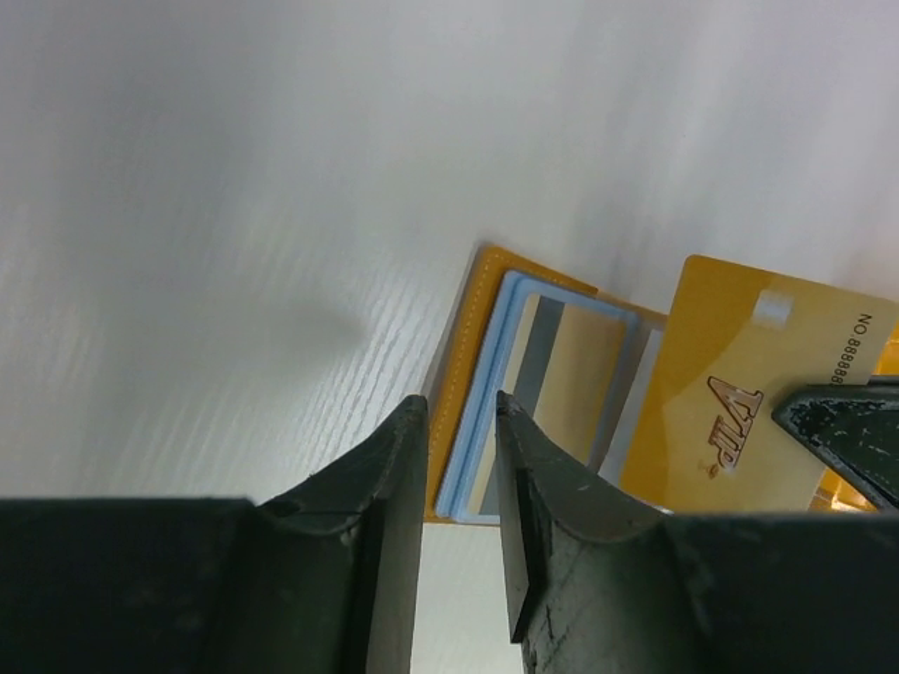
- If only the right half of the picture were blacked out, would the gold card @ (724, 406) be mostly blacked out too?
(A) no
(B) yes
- B
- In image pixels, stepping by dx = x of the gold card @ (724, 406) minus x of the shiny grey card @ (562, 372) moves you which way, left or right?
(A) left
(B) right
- B
